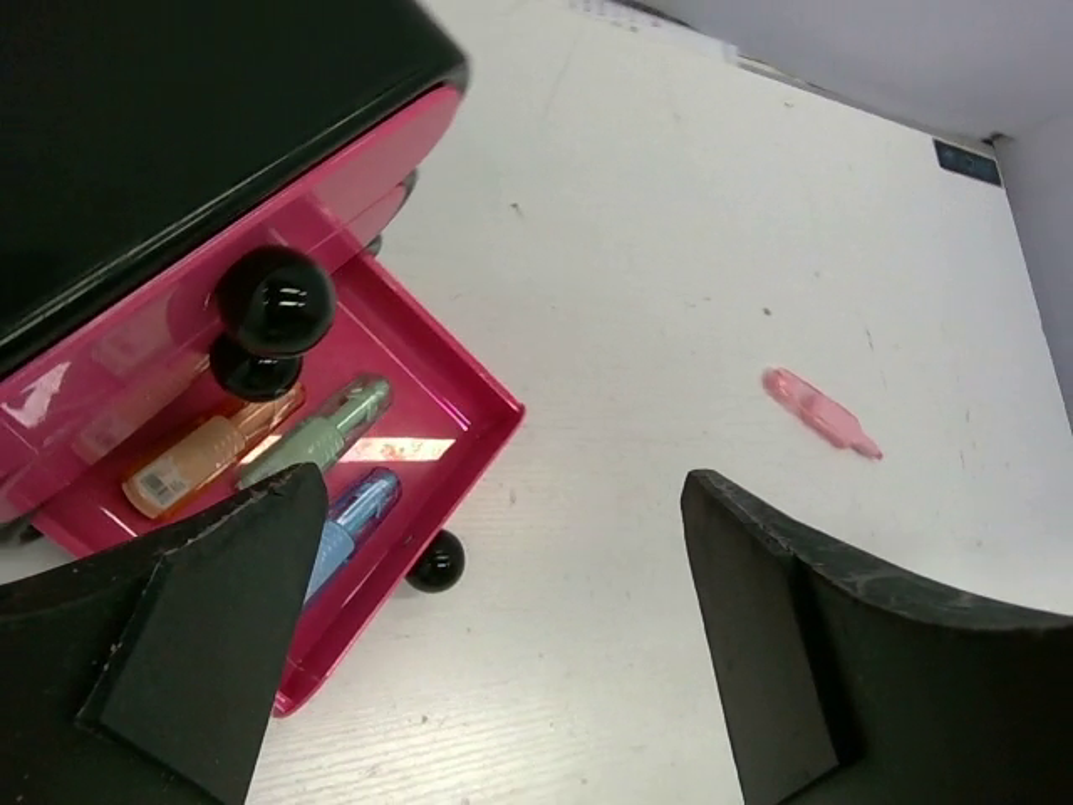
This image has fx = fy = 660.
Checking the blue highlighter located at (359,510) against the pink highlighter located at (788,389), the one with less depth is the blue highlighter.
The span of the glossy knob located at (433,574) from edge to edge is 3 cm.
